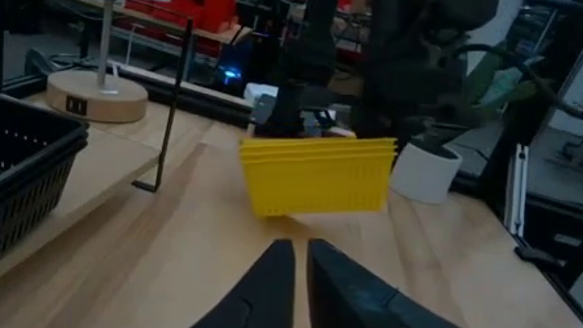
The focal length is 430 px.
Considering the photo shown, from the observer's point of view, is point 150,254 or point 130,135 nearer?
point 150,254

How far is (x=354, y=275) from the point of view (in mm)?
82

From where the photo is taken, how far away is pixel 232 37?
2279mm

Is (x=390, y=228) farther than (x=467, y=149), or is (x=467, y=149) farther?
(x=467, y=149)

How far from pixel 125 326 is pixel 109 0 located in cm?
46.7

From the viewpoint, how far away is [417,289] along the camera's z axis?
44.3 cm

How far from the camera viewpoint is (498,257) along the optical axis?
57.5 centimetres

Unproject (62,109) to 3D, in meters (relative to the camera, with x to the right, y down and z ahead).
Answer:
(-0.314, -0.074, 0.568)

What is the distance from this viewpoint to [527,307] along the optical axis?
0.476 meters

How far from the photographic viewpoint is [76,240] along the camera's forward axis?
34.9 cm

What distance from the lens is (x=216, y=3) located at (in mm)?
2245

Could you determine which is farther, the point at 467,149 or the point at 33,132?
the point at 467,149

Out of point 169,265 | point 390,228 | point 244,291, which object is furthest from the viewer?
point 390,228

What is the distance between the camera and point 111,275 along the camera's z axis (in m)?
0.324

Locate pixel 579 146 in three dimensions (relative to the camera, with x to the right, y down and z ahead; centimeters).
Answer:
(262.8, -15.0, 404.7)

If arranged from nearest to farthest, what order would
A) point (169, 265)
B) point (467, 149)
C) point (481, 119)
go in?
point (169, 265), point (481, 119), point (467, 149)

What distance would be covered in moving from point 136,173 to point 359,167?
0.223 meters

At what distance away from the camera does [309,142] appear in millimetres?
427

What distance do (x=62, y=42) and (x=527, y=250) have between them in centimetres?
372.6

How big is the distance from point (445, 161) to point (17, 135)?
563 millimetres

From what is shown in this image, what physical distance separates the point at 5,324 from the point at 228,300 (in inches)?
10.36

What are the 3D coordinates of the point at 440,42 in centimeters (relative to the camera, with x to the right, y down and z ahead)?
(13.2, -10.8, 39.6)

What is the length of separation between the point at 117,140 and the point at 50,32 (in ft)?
12.042
